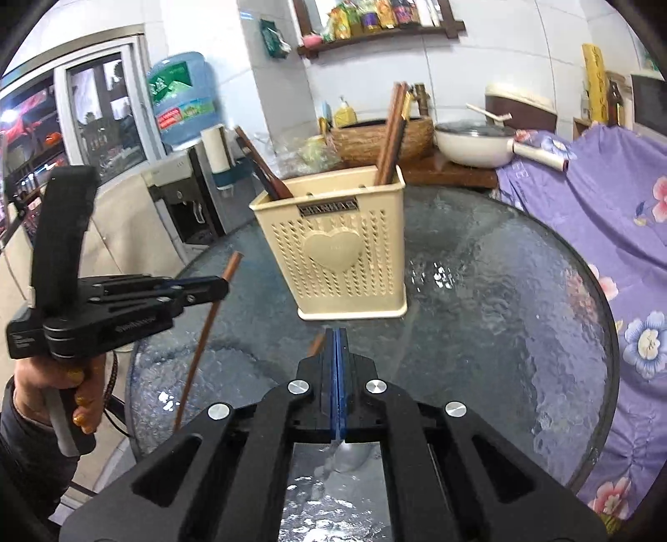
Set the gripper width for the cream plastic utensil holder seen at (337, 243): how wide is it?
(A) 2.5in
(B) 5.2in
(B)
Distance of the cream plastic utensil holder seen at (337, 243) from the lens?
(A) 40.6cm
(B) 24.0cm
(B)
